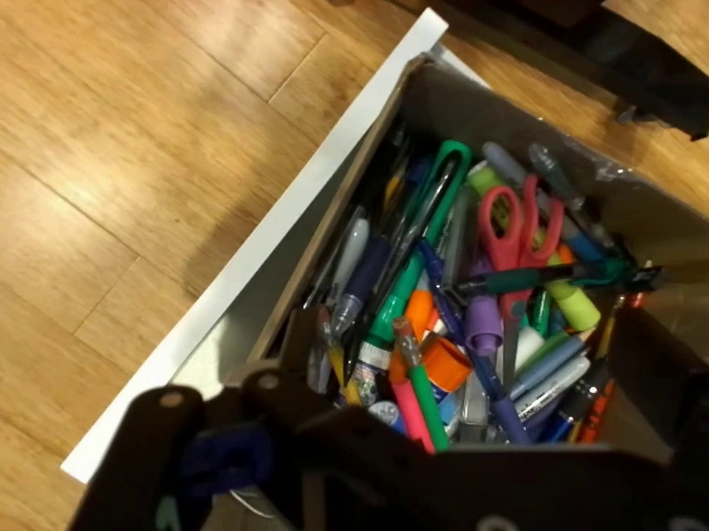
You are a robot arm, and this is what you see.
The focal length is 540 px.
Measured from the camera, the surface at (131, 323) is 29.4 in away.
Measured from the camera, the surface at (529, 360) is 12.3 in away.
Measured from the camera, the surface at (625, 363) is 5.9 in away.
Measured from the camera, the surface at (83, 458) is 11.3 in away.
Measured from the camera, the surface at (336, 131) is 12.4 in away.
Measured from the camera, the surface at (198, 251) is 29.9 in away.
